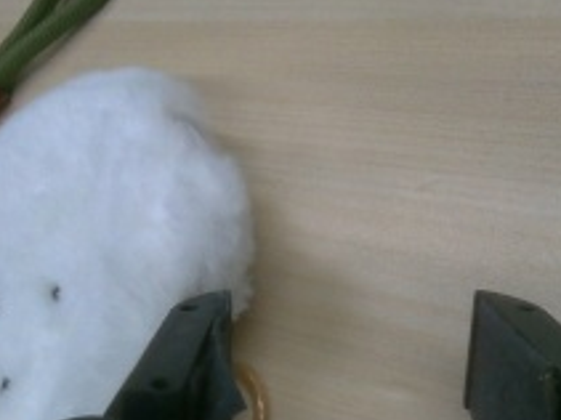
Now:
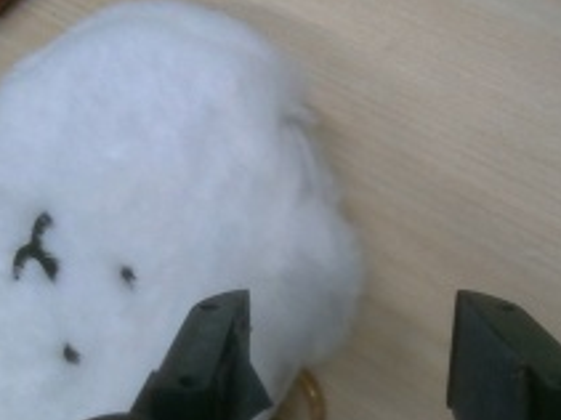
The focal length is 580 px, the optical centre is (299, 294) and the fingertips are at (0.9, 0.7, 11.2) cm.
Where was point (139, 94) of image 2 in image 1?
[54, 133]
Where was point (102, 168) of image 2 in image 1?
[27, 203]
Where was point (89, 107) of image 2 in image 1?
[15, 159]
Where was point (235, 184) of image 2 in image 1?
[136, 170]
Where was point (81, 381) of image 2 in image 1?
[10, 404]
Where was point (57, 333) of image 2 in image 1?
out of view
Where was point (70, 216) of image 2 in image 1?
[2, 254]
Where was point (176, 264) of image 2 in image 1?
[92, 258]
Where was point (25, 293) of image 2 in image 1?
out of view
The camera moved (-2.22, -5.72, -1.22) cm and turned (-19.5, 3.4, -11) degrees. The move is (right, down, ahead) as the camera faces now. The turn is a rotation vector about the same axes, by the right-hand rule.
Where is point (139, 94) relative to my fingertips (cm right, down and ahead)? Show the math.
In image 1: (54, 133)
Lens distortion: small
Corrected for the turn = (54, 133) rotated by (19.5, -3.4, 11) degrees = (24, -183)
Disparity in y = -183 − 94 = -277 px
Pixels from centre = -183 − 294 = -477 px
Depth = (focal length × move down − pixels from centre × move ahead) ÷ disparity = (580 × (-5.72) − (-477) × (-1.22)) ÷ (-277) = (-3317.6 − 581.94) ÷ (-277) = -3899.54 ÷ (-277) = 14.1 cm
Right of the camera = (x − centre x) × depth ÷ focal length = (139 − 299) × 14.1 ÷ 580 = -3.9 cm
Down from the camera = (y − centre y) × depth ÷ focal length = (94 − 294) × 14.1 ÷ 580 = -4.9 cm
Offset = (right, down, depth) − fingertips = (-3.9, -4.9, 14.1) − (0.9, 0.7, 11.2) = (-4.8, -5.6, 2.9) cm
Between the fingers? no
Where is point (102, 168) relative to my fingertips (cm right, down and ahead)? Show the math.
In image 1: (27, 203)
Lens distortion: small
Corrected for the turn = (27, 203) rotated by (19.5, -3.4, 11) degrees = (-12, -93)
Disparity in y = -93 − 168 = -261 px
Pixels from centre = -93 − 294 = -387 px
Depth = (focal length × move down − pixels from centre × move ahead) ÷ disparity = (580 × (-5.72) − (-387) × (-1.22)) ÷ (-261) = (-3317.6 − 472.14) ÷ (-261) = -3789.74 ÷ (-261) = 14.5 cm
Right of the camera = (x − centre x) × depth ÷ focal length = (102 − 299) × 14.5 ÷ 580 = -4.9 cm
Down from the camera = (y − centre y) × depth ÷ focal length = (168 − 294) × 14.5 ÷ 580 = -3.1 cm
Offset = (right, down, depth) − fingertips = (-4.9, -3.1, 14.5) − (0.9, 0.7, 11.2) = (-5.8, -3.8, 3.3) cm
Between the fingers? no
